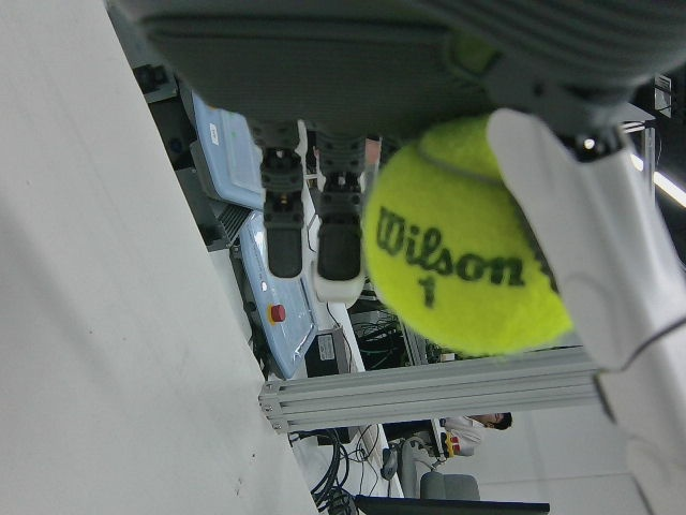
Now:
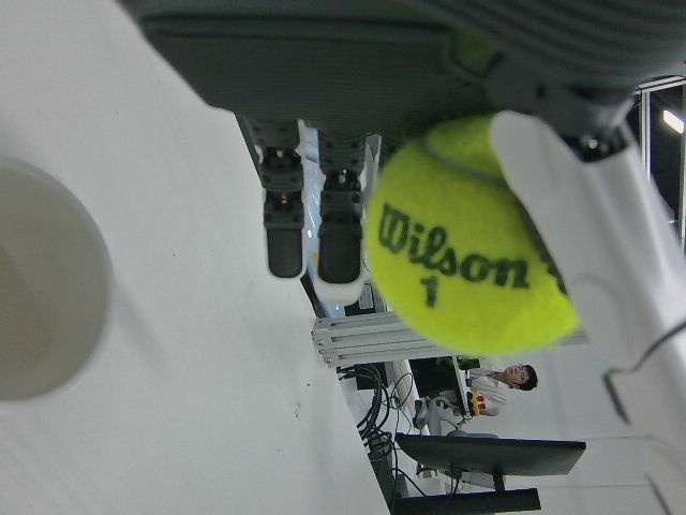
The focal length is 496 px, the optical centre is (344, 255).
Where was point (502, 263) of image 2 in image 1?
moved
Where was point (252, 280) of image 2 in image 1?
[188, 348]
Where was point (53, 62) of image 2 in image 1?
out of view
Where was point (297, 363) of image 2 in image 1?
[240, 433]
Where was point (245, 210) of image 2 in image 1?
[183, 274]
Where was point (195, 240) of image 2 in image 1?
[119, 313]
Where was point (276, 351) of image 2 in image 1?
[214, 423]
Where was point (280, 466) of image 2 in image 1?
out of view
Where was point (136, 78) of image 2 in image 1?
[54, 144]
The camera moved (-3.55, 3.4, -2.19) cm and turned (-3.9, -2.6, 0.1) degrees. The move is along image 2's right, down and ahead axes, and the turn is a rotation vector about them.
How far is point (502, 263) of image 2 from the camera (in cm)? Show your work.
Match in image 1: it moved, so can't triangulate
Depth by eye ≈ 9.6 cm
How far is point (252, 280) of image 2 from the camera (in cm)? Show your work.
Match in image 1: (188, 348)
Lens distortion: small
Corrected for the turn = (188, 348) rotated by (3.9, 2.6, -0.1) degrees = (214, 313)
Parallax in x = 214 − 252 = -38 px
Pixels from centre = 214 − 344 = -130 px
Depth = (focal length × move right − pixels from centre × move ahead) / parallax = (496 × (-3.55) − (-130) × (-2.19)) / (-38) = (-1760.8 − 284.7) / (-38) = -2045.5 / (-38) = 53.8 cm
